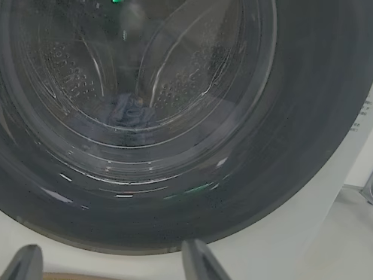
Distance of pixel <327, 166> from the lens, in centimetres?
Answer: 47.5 cm
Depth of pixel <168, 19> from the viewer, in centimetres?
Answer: 45.4 cm
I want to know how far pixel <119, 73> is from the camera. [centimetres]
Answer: 46.7 cm
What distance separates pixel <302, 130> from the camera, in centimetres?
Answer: 44.1 cm
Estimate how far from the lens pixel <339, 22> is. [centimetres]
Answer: 40.4 cm
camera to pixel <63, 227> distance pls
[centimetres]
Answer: 45.2 cm
